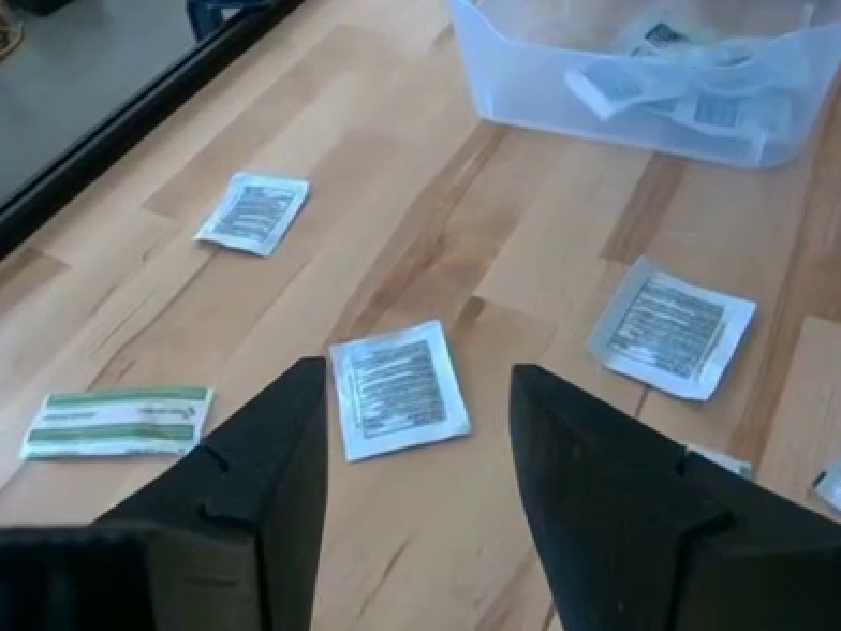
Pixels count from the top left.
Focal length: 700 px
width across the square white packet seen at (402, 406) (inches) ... 1.9
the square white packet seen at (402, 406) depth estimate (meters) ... 0.290
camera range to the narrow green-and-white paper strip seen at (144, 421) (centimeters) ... 31.2
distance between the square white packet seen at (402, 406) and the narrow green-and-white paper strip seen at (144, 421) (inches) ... 4.6
